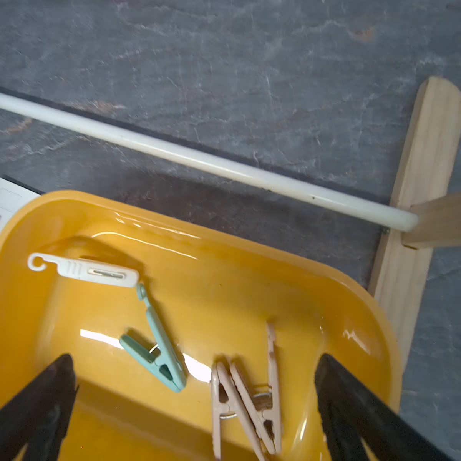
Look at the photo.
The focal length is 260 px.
[request] The gripper should point straight at the white rod. How far must it move in each in-plane direction? In cm, please. Number only. Positive means right and down.
[reply] (14.4, -1.0)
[request] Forward gap along the tool axis between gripper tips and the white rod? In cm, please. Number only.
[reply] 10.0
